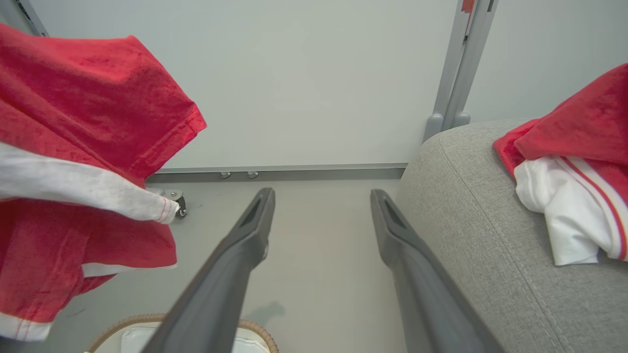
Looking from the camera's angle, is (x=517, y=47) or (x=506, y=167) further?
(x=517, y=47)

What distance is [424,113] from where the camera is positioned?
0.627m

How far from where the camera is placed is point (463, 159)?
0.316 metres

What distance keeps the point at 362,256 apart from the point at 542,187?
0.424m

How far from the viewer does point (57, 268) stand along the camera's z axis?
161 millimetres

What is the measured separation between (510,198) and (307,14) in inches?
19.74

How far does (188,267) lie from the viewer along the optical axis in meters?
0.602

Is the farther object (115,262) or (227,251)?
(115,262)

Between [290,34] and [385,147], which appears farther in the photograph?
[385,147]

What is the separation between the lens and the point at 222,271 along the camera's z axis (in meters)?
0.069

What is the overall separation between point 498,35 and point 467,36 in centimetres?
6.2

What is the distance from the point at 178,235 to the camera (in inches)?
26.85

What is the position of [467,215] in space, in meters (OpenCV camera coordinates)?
(0.174, 0.045, 0.267)

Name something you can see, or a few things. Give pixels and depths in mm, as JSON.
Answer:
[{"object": "clothing", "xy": [83, 113], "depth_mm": 168}, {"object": "seat", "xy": [471, 211], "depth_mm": 266}]

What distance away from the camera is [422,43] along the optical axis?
1.734 feet

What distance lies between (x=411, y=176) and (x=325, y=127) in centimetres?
33.2

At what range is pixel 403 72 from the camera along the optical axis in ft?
1.869

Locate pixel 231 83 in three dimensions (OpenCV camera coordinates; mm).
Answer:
(-206, -234, 609)
